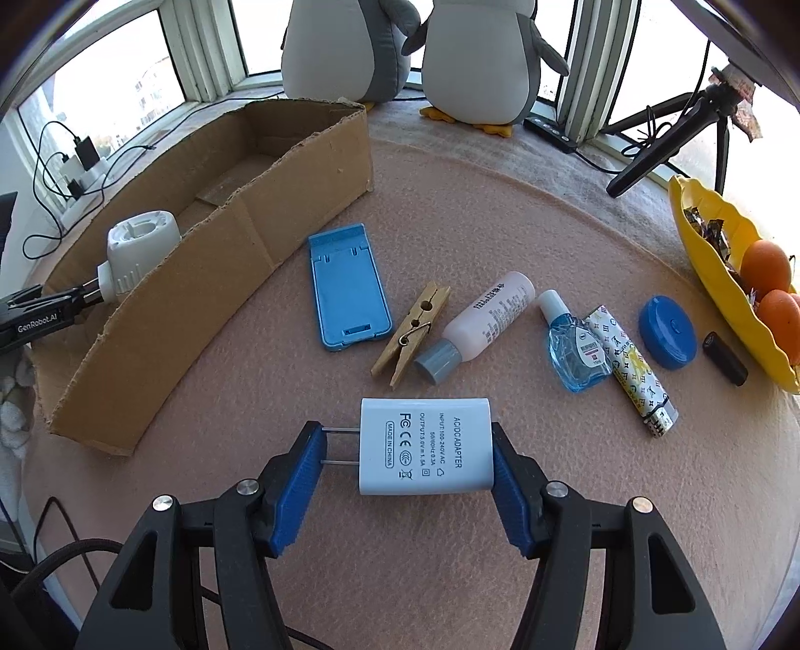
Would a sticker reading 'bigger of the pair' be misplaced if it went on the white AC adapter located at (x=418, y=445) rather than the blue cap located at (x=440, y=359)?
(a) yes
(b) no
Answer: b
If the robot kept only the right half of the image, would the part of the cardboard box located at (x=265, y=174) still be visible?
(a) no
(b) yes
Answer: a
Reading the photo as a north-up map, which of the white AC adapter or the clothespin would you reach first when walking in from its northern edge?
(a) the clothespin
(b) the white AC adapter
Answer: a
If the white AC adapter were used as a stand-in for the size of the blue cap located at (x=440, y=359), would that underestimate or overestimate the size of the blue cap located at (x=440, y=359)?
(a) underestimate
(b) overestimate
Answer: b
